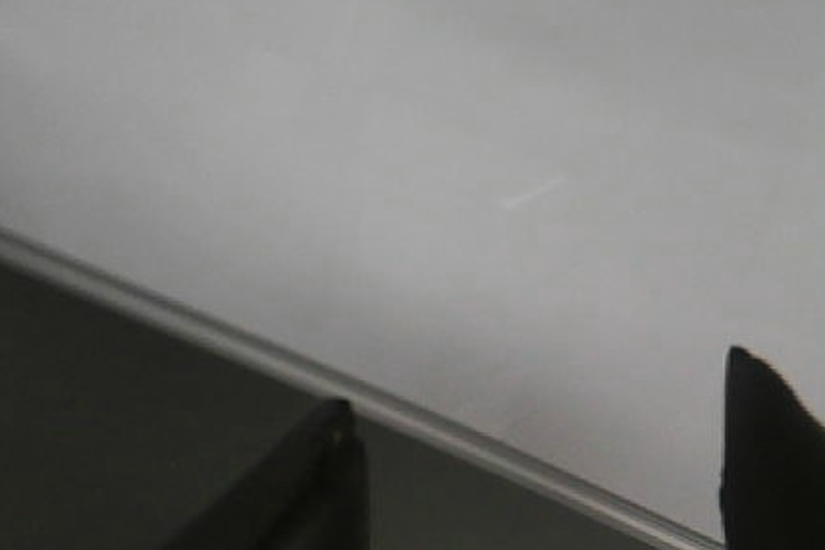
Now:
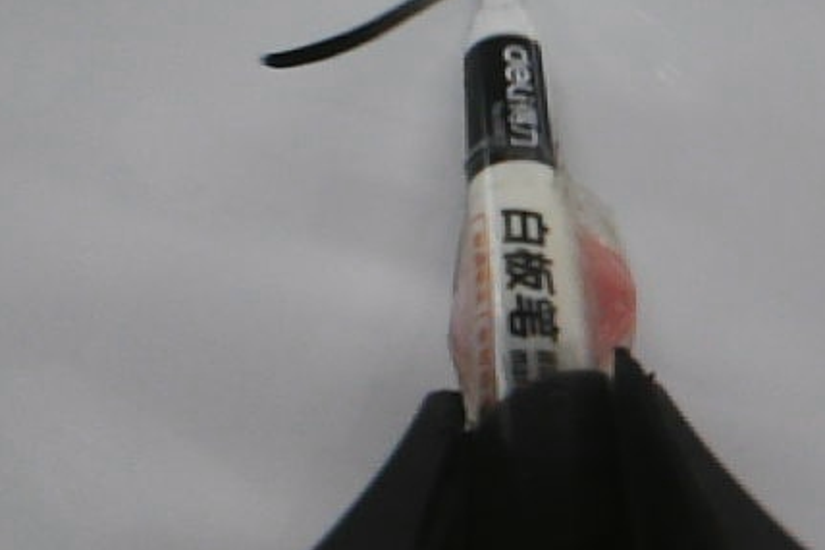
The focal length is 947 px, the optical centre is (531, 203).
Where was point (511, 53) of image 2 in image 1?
out of view
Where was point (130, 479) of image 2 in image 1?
out of view
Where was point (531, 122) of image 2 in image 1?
out of view
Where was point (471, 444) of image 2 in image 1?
on the gripper
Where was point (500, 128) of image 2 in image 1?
out of view
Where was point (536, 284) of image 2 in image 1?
out of view
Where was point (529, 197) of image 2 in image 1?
out of view
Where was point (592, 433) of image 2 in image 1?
on the gripper
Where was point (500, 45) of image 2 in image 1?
out of view
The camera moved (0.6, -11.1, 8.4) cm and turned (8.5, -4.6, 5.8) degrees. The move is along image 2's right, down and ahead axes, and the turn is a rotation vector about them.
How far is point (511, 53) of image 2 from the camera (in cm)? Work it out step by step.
Match in image 1: out of view, so can't triangulate
Estimated depth ≈ 20.0 cm
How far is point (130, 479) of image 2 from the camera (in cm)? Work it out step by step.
Match in image 1: out of view, so can't triangulate
Estimated depth ≈ 26.6 cm
